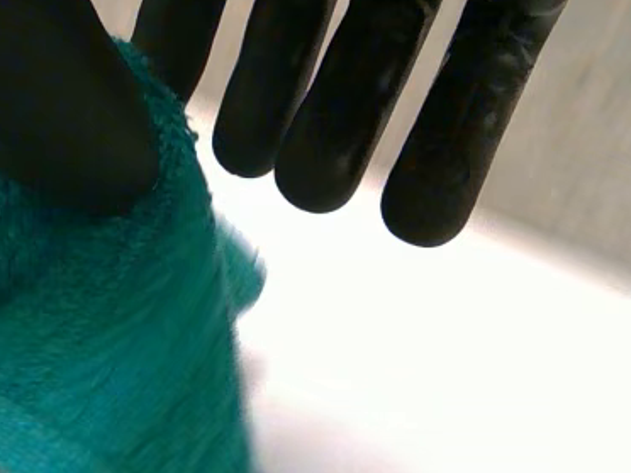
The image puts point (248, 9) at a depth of 28.5 inches.
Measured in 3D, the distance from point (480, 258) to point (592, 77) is 7.2 inches.
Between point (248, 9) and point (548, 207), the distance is 14.6 inches.
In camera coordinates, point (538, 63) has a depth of 23.4 inches.
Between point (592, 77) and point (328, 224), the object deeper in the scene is point (592, 77).
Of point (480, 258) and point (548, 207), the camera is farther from point (548, 207).
